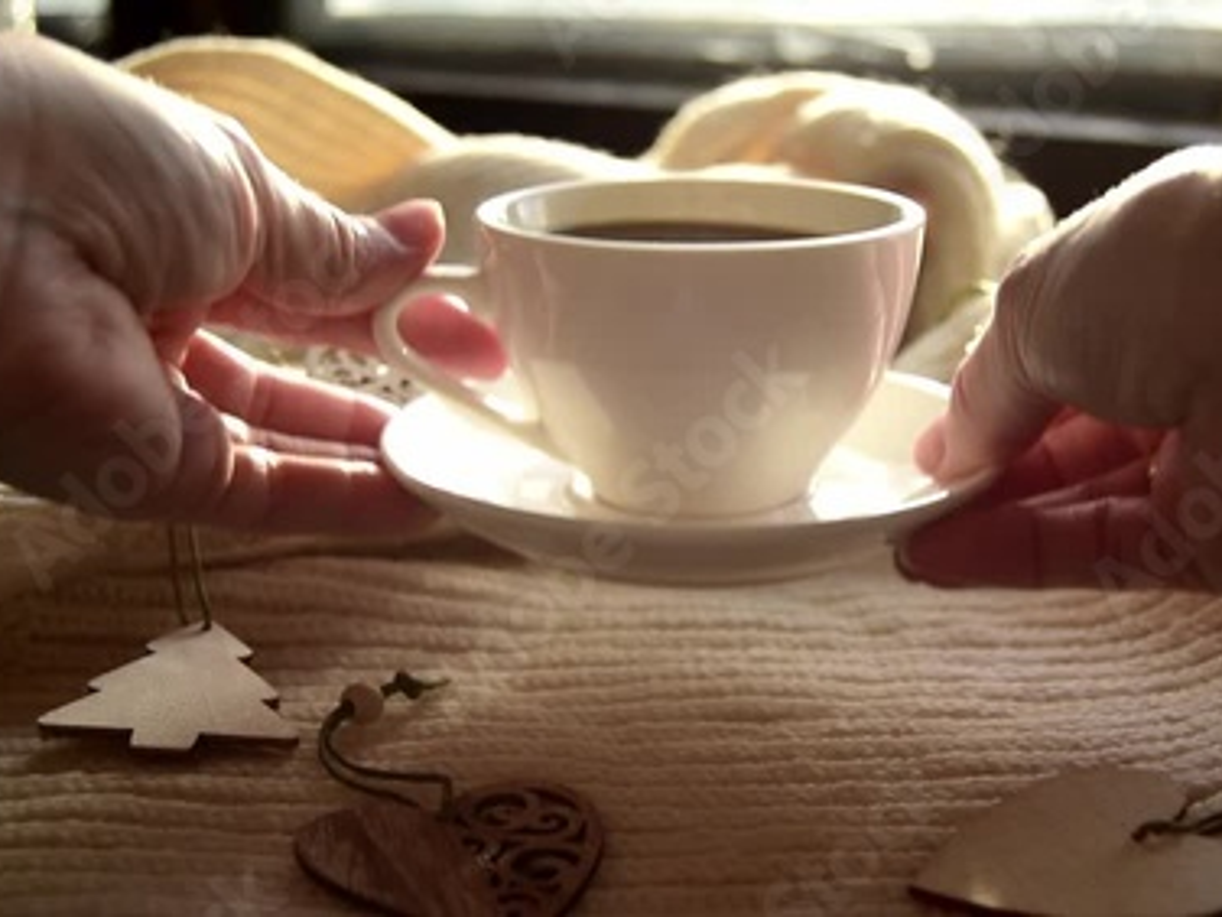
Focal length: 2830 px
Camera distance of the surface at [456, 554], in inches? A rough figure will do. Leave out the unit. 28
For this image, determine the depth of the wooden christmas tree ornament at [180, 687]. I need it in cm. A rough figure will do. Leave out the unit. 62
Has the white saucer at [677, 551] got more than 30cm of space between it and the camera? Yep.
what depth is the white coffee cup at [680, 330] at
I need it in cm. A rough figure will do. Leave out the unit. 60
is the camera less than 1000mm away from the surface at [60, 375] Yep.
